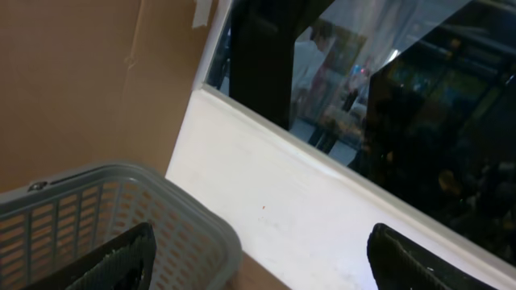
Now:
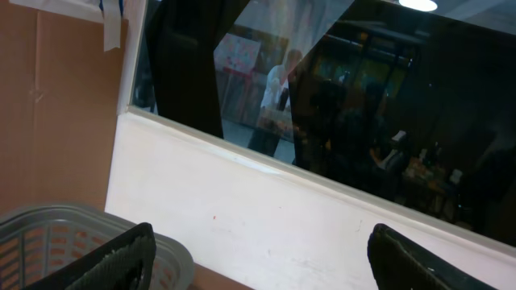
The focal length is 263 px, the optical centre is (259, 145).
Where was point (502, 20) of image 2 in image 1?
out of view
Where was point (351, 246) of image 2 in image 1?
hidden
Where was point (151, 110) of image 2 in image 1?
[223, 91]
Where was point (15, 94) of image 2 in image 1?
[114, 59]
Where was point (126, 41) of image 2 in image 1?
[213, 20]
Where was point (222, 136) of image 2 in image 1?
[288, 128]
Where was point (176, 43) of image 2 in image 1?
[259, 28]
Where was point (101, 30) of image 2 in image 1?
[194, 7]
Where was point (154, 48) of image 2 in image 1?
[237, 30]
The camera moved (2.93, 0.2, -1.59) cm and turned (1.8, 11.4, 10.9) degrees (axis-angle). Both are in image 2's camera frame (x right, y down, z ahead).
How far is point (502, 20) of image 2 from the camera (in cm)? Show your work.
Same point in image 1: out of view, so can't triangulate
Depth by eye ≈ 52.4 cm
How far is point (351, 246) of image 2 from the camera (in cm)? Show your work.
Same point in image 1: hidden, so can't triangulate
Depth by eye ≈ 66.7 cm
